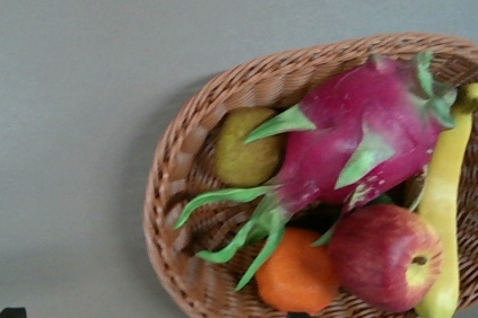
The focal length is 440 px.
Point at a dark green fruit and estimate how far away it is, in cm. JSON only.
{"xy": [244, 166], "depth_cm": 34.0}
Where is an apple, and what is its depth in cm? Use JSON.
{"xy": [385, 250], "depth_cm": 28.2}
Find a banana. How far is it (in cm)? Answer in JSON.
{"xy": [437, 205], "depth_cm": 36.8}
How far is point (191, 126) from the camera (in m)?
0.33
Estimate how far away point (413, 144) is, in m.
0.30
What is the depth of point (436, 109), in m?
0.30
